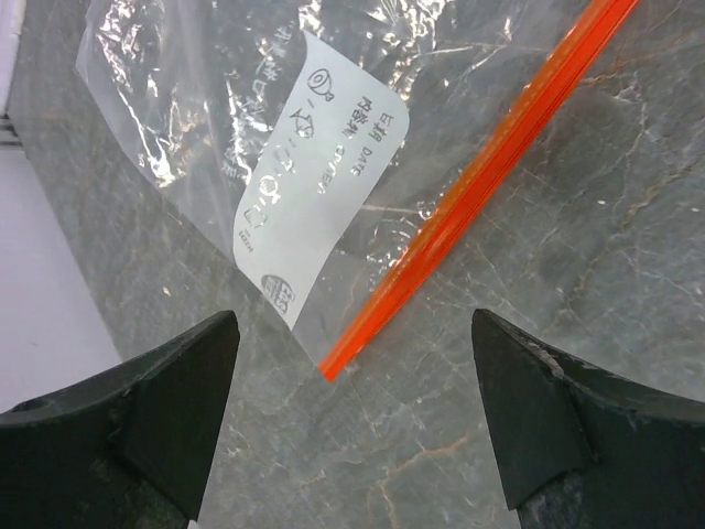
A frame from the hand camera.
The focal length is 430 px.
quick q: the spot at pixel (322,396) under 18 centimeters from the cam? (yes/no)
no
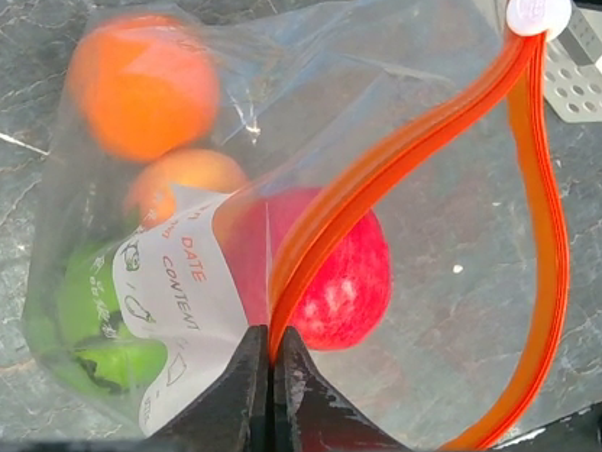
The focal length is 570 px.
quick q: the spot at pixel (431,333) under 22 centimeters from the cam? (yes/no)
no
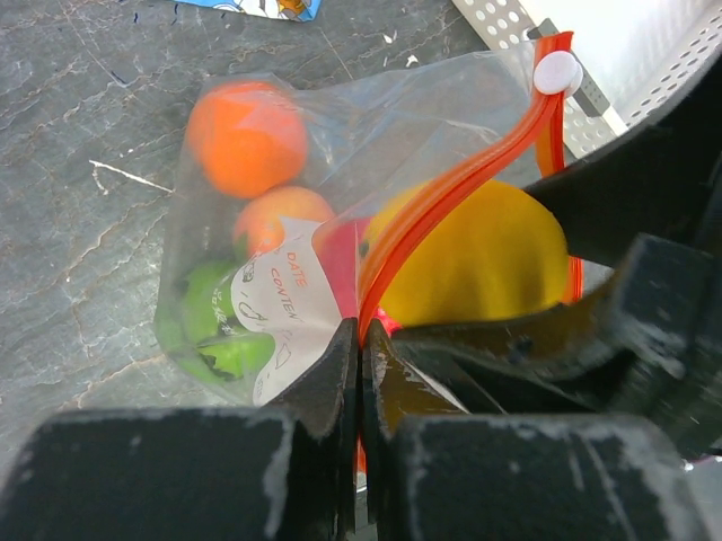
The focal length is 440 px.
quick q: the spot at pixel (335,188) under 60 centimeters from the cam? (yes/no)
yes
